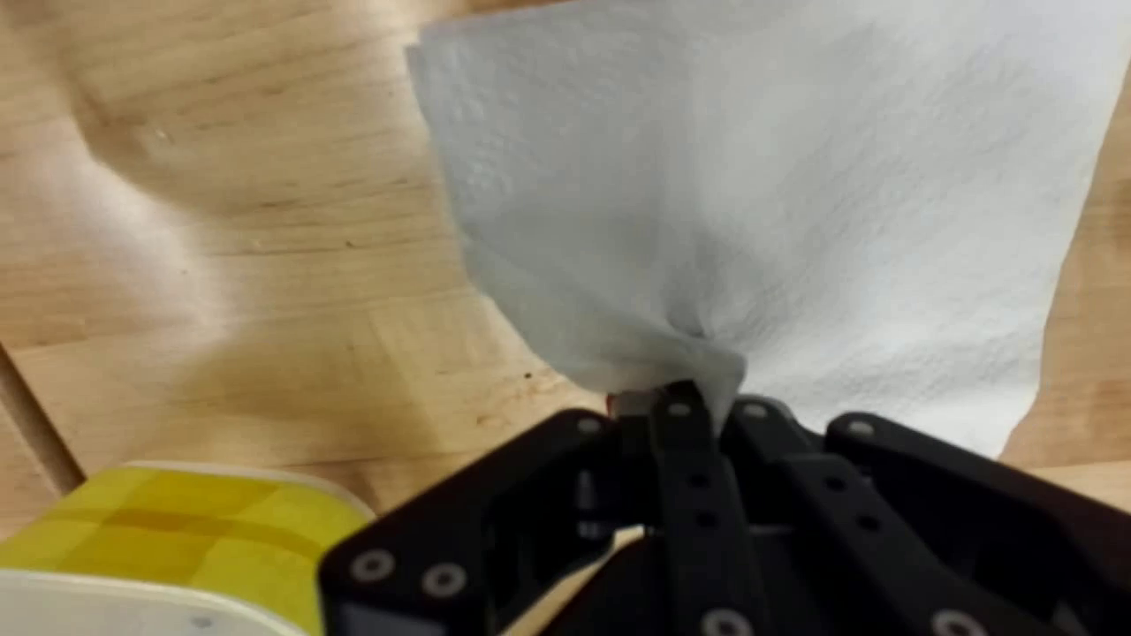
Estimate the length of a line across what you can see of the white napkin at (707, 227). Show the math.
Real size ~ 14.4 cm
Edge pixels: (459, 227), (1074, 227)
Size in the image = 1074 - 459 = 615 px
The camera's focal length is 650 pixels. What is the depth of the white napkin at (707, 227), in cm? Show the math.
Distance from the camera = focal length * real size / size in the image = 650 * 14.4 / 615 = 15.2 cm
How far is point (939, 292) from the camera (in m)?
0.157
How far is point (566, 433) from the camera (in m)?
0.117
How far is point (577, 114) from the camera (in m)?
0.145
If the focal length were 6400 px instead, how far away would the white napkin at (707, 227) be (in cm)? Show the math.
Distance from the camera = focal length * real size / size in the image = 6400 * 14.4 / 615 = 149.9 cm
